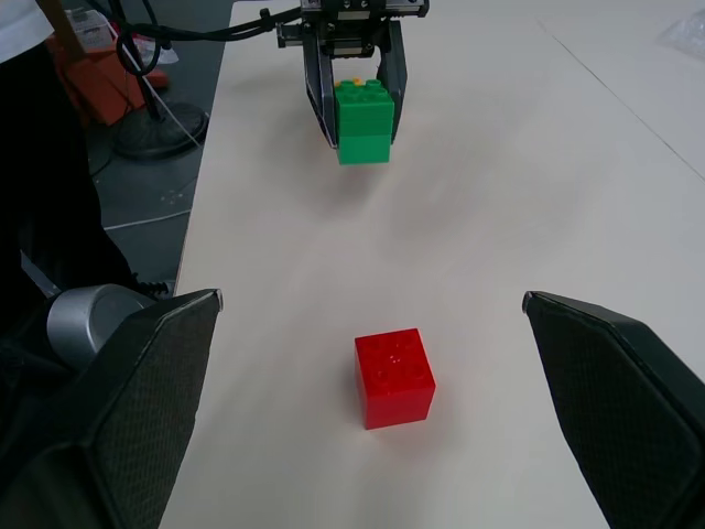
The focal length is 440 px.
- Judging from the image, how far is the spot at pixel (381, 259) from the spot at pixel (361, 206)? Report lengths in m. No need to be exact.
= 0.05
- Estimate the distance that separates the spot at pixel (261, 380) and the spot at pixel (145, 441). Report lengths in m. No need to be exact.
= 0.16
- Depth comparison between the spot at pixel (261, 380) and the spot at pixel (589, 413): which is farther?
= spot at pixel (261, 380)
- So how far away from us is the spot at pixel (361, 206) in this picture? Report lengths in m. No need to be exact.
= 0.31
- How far away does the spot at pixel (145, 441) sit from the point where this was shot? Report lengths in m. No need to be exact.
= 0.06
- Estimate the distance that separates the spot at pixel (190, 346) and the spot at pixel (454, 484). Report lengths in m. No need to be exact.
= 0.15
